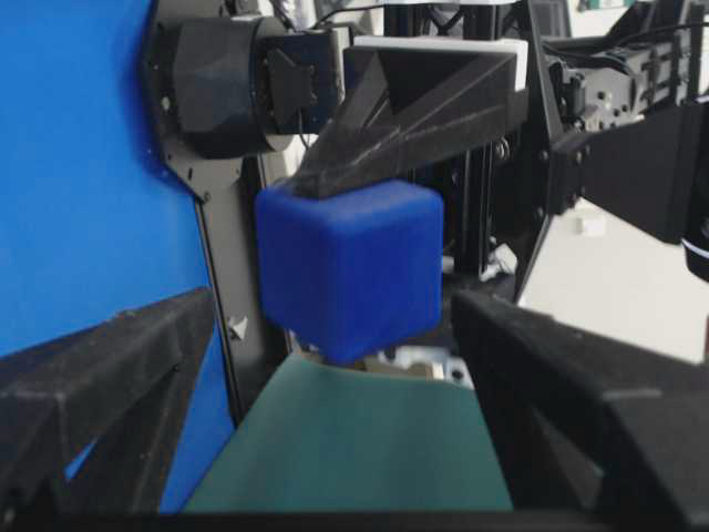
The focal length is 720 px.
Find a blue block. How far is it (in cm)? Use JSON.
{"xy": [350, 261], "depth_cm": 17.6}
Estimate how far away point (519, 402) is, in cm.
13.6
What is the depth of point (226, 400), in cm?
76.6
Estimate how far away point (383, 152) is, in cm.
19.6
